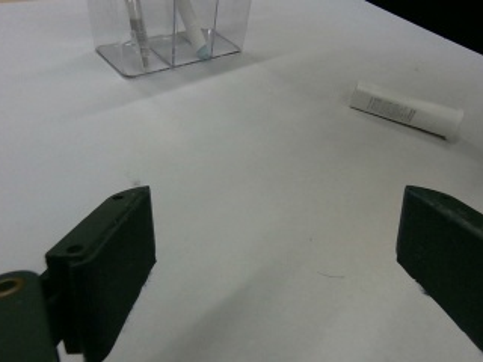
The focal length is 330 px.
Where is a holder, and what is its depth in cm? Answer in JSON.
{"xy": [163, 41], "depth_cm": 25.8}
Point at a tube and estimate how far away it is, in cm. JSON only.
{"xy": [406, 112], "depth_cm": 27.5}
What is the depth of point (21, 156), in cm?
18.6
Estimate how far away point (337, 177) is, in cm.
22.3
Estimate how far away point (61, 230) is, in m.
0.159
